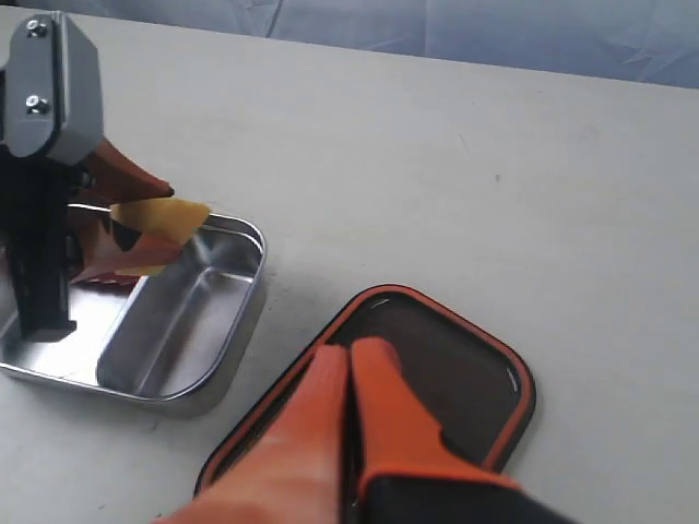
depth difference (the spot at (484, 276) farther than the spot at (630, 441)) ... 8.5 centimeters
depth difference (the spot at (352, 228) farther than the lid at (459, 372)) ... 9.5 centimeters
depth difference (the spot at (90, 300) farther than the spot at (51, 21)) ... 20.0 centimeters
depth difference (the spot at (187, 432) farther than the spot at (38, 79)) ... 13.5 centimeters
